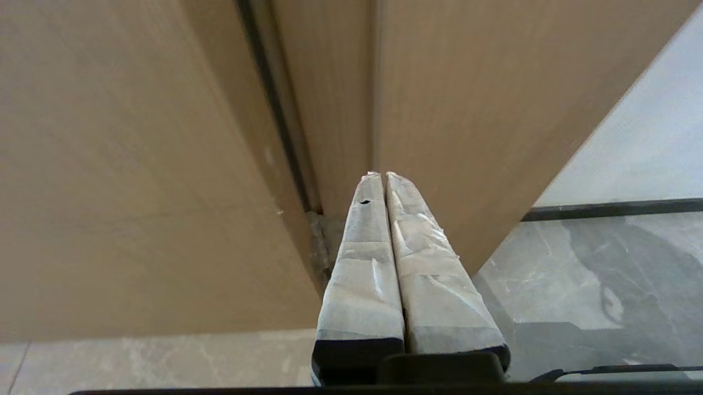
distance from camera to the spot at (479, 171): 33.1 centimetres.
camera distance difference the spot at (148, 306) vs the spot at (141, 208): 23.5 centimetres.
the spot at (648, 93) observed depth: 48.2 centimetres.
